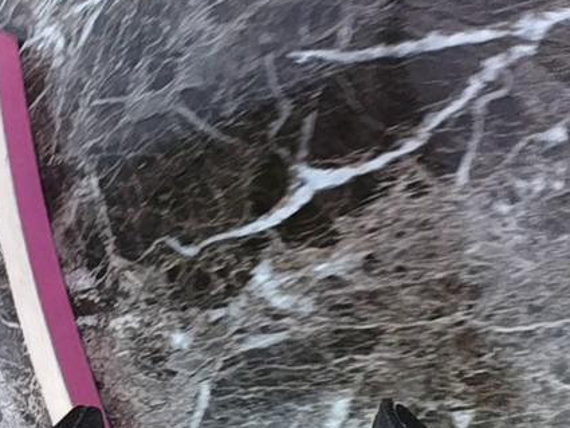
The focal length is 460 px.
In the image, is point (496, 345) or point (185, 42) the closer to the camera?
point (496, 345)

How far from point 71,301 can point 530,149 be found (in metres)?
0.193

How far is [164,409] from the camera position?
173mm

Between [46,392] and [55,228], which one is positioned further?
[55,228]

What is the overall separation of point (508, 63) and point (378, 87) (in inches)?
1.97

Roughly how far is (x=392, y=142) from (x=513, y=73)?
0.053m

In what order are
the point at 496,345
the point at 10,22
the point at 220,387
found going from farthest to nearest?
the point at 10,22, the point at 220,387, the point at 496,345

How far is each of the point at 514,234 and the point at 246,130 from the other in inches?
4.09

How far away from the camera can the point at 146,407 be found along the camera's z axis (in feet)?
0.574

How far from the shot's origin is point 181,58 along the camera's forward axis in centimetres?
17.3

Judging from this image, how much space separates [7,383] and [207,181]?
149mm

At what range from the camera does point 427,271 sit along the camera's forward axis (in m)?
0.154

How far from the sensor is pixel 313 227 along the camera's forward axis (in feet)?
0.532

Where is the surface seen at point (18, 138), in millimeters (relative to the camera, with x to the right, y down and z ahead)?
(-118, -33, 178)

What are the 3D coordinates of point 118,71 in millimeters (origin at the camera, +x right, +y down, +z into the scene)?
(-70, -60, 179)

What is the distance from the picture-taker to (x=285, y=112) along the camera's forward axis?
6.48 inches

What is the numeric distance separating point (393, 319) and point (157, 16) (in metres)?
0.152

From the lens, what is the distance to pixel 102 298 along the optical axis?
0.588 feet

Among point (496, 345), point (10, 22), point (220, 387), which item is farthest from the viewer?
point (10, 22)

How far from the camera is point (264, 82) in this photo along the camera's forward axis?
16.6 cm

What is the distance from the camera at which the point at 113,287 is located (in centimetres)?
17.8

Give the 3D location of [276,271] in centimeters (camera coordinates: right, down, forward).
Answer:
(-0.3, 2.1, 16.5)
